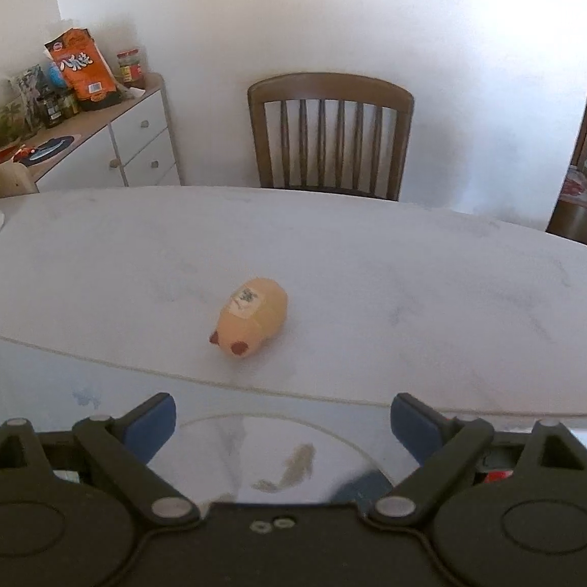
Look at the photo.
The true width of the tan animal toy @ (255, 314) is 48 millimeters.
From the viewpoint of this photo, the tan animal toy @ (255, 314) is 300 millimeters away.
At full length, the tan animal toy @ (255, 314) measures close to 72 millimeters.
